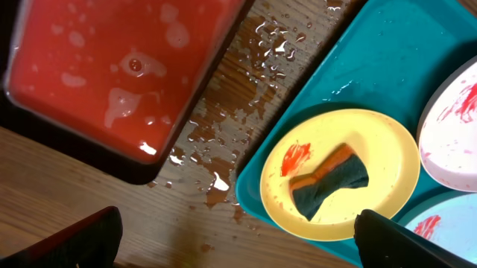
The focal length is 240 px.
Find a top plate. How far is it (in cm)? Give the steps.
Pixel: (380, 140)
Edge pixels: (266, 210), (411, 137)
Size in the image = √((411 - 266)² + (210 - 137)²) = 162 px
Real size ≈ 18.5 cm
Depth = focal length × real size / size in the image = 240 × 18.5 / 162 = 27.4 cm
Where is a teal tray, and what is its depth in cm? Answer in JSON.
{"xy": [408, 41], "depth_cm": 24.0}
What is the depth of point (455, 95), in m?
0.249
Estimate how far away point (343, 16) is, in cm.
23.4
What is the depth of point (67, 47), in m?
0.236
